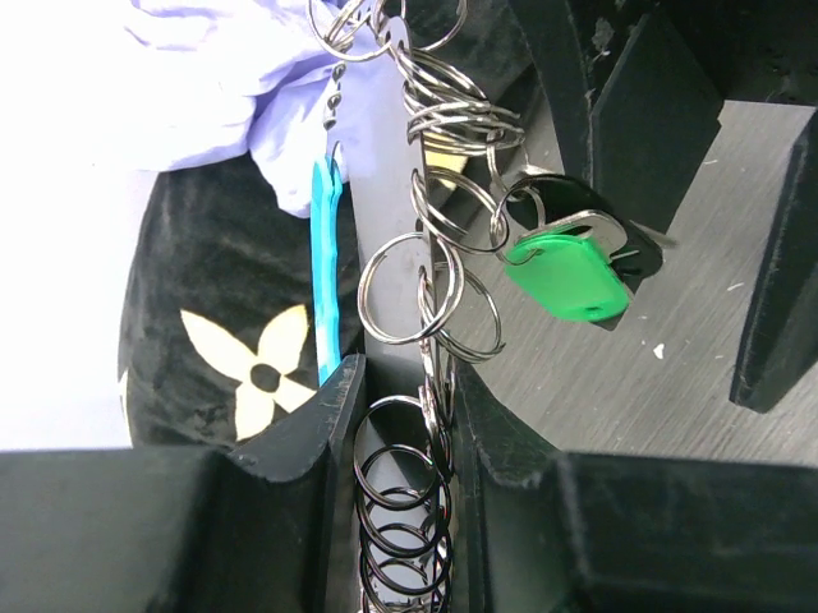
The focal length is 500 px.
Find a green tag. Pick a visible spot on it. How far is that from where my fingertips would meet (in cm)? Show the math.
Where the fingertips would meet: at (401, 365), depth ≈ 14.9 cm
Green tag: at (569, 277), depth ≈ 13.1 cm
Ahead = object depth - fingertip depth = 13.1 - 14.9 = -1.8 cm
Right of the fingertips ≈ 4.4 cm
Down from the fingertips ≈ -2.5 cm
Total distance = √(ahead² + right² + down²) = √((-1.8)² + 4.4² + (-2.5)²) = 5.4 cm
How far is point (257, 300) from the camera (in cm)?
40.7
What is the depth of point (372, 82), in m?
0.133
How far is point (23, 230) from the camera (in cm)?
56.3
